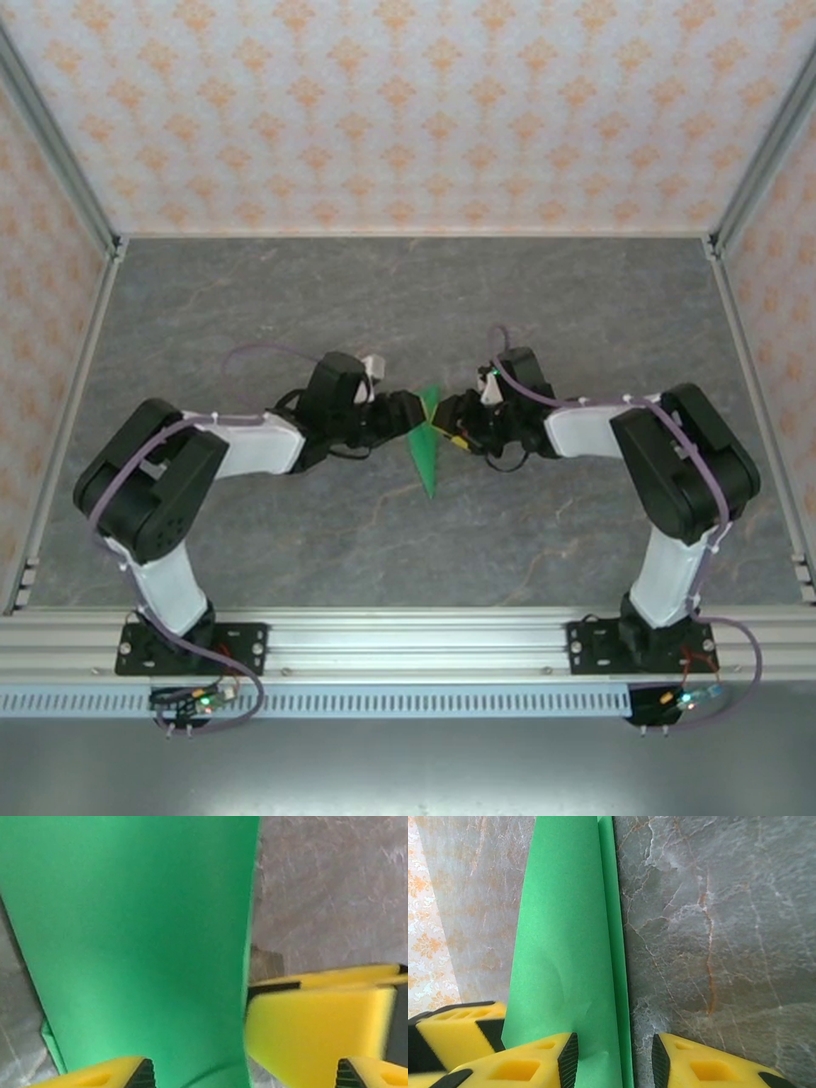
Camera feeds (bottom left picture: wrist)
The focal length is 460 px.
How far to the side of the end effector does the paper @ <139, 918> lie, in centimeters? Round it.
From here, 3cm left.

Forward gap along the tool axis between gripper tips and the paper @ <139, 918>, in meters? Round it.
0.04m from the fingertips.

